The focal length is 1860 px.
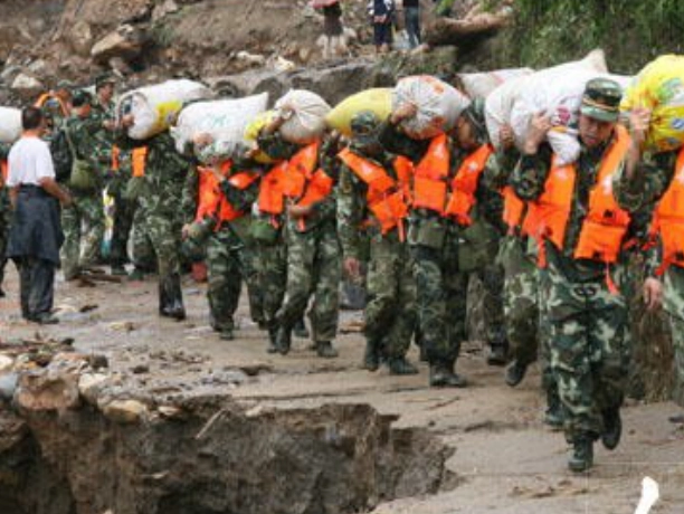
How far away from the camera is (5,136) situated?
17508mm

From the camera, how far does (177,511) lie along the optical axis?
1229 centimetres

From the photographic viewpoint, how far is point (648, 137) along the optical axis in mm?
7959

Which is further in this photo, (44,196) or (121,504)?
(44,196)

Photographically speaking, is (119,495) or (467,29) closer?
(119,495)

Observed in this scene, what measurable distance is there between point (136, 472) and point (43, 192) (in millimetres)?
3840

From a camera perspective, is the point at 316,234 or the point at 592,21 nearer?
the point at 316,234

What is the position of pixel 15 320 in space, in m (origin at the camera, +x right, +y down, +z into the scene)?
(-2.79, 0.54, 15.98)

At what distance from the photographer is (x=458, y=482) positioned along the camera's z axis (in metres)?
9.69

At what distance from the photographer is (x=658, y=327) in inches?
455

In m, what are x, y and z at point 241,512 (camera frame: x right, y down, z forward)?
(-0.64, 1.63, 11.92)

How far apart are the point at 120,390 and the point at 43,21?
22.6 metres

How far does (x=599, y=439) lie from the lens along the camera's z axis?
1008 cm

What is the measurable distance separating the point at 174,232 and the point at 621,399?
22.5 feet

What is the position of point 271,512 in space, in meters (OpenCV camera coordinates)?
(-0.44, 1.59, 11.58)

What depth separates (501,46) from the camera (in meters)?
17.6

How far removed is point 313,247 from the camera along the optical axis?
13297 millimetres

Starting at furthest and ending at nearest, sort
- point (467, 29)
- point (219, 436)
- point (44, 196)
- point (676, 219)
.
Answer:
point (467, 29) → point (44, 196) → point (219, 436) → point (676, 219)

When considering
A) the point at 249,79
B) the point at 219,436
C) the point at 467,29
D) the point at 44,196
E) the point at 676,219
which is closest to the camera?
the point at 676,219

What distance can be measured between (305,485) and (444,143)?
2.33 metres

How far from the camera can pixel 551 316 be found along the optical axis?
9.42 metres

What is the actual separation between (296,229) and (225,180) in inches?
45.5

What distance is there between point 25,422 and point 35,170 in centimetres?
269
